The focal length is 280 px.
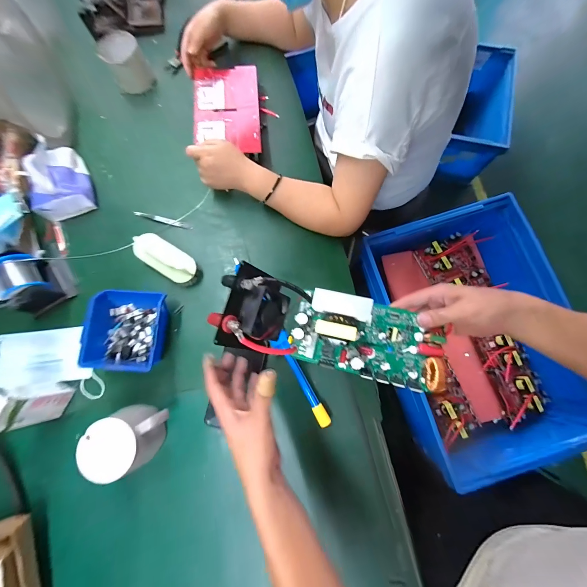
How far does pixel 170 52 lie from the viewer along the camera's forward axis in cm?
66.9

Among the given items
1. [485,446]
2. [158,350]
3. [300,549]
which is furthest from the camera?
[485,446]

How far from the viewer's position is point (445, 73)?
15.42 inches

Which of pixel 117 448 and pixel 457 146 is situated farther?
pixel 457 146

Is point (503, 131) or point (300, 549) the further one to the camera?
point (503, 131)

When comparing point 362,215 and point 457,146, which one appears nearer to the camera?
point 362,215

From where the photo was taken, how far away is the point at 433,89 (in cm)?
40.0

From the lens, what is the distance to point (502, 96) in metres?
1.35

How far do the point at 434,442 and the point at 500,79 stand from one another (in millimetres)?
1750

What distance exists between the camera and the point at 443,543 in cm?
49.0

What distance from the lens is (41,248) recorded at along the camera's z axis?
0.54 metres

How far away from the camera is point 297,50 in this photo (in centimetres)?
67.8

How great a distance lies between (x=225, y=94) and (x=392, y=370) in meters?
0.62

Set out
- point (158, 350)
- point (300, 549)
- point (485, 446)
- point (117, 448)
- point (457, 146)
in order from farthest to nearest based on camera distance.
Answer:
1. point (457, 146)
2. point (485, 446)
3. point (158, 350)
4. point (117, 448)
5. point (300, 549)

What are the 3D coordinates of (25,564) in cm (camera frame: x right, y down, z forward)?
(-38.7, 39.1, 40.0)

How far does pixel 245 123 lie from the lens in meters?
0.56

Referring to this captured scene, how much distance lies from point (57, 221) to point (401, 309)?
0.65 metres

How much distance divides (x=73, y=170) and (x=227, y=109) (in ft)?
1.08

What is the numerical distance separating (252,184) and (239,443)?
0.41 m

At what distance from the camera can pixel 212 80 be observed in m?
0.59

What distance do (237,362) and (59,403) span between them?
0.33m

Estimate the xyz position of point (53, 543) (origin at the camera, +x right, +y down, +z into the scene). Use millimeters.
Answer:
(-389, 405, 449)

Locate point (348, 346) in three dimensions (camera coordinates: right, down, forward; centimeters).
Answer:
(7.3, 7.1, 37.1)
